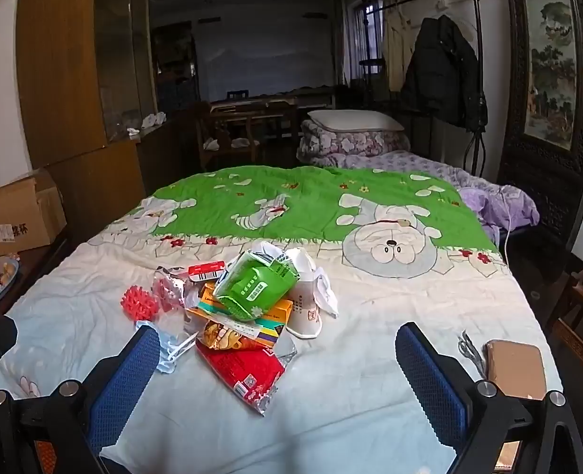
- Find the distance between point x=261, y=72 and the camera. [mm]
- 3515 millimeters
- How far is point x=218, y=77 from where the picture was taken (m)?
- 3.45 meters
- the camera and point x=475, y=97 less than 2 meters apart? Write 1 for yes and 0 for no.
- 1
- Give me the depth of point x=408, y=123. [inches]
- 88 inches
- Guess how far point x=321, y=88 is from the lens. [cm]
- 376 centimeters
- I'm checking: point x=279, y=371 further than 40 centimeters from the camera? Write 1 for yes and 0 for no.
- 0
